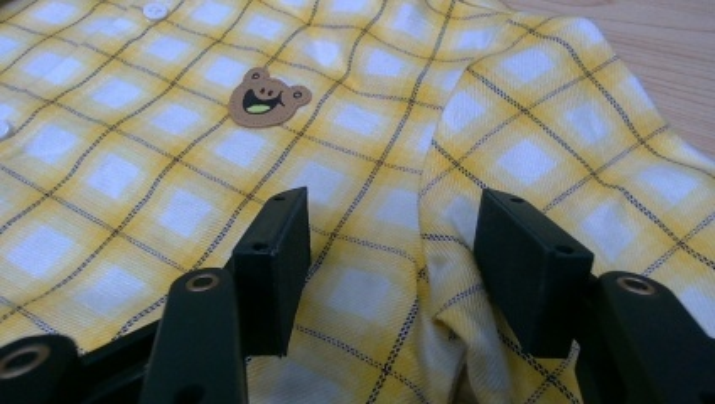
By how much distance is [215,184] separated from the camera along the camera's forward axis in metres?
0.119

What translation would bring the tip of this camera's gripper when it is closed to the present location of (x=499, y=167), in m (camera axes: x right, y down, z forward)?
(0.038, -0.018, 0.008)

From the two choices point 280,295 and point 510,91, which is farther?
point 510,91

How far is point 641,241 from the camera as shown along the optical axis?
4.37 inches

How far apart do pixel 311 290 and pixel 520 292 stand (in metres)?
0.054

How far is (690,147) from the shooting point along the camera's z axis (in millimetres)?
128

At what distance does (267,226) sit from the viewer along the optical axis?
75 mm

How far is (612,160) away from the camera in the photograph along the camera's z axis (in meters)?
0.127

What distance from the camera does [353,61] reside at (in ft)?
0.482

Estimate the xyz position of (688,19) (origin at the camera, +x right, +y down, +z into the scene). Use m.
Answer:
(0.152, -0.083, 0.167)

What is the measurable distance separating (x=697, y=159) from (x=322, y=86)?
13.4 centimetres

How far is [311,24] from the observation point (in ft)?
0.522

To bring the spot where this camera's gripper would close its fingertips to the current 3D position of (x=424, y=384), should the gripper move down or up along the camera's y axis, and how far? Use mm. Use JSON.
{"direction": "down", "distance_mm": 37}

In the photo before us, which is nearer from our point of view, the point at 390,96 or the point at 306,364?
the point at 306,364

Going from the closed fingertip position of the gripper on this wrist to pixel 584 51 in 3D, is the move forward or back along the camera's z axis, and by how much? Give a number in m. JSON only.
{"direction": "forward", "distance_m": 0.020}

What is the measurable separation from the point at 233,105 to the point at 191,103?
1.6 cm

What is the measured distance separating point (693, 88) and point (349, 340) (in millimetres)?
166

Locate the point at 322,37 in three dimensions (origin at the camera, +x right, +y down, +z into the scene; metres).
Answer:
(-0.014, -0.069, 0.155)

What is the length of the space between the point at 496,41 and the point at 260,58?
0.095 m

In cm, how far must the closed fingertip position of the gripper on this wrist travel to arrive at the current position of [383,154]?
2.6

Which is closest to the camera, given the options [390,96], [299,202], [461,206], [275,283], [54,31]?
[275,283]

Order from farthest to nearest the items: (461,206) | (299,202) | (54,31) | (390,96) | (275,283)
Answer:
(54,31) → (390,96) → (461,206) → (299,202) → (275,283)

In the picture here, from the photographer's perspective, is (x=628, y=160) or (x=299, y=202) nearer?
(x=299, y=202)

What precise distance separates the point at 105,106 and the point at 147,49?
0.033 m

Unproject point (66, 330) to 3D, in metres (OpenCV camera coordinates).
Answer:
(-0.075, 0.033, 0.094)

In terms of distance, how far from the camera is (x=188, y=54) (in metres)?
0.151

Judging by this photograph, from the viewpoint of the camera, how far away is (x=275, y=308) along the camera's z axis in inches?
2.66
